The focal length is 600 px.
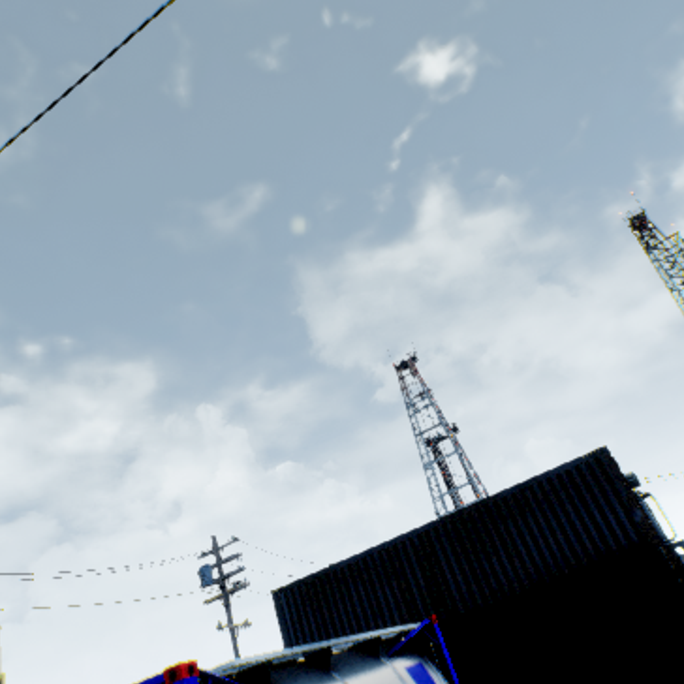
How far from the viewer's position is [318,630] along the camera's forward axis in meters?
20.1

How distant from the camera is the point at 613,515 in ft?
56.2

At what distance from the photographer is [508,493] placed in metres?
18.6

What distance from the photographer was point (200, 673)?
5811 millimetres

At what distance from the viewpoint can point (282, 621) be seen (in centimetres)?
2070

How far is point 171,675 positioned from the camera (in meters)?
5.55

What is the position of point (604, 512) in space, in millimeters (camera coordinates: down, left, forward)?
(4858, -7360, 17286)

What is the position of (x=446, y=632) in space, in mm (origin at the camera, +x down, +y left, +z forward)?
(6846, -2408, 14238)

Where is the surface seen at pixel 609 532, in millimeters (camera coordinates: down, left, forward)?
(5366, -7415, 17058)

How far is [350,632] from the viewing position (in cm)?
1956

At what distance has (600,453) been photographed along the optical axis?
17.7 metres

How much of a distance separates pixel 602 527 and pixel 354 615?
823cm

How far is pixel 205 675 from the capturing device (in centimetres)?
589
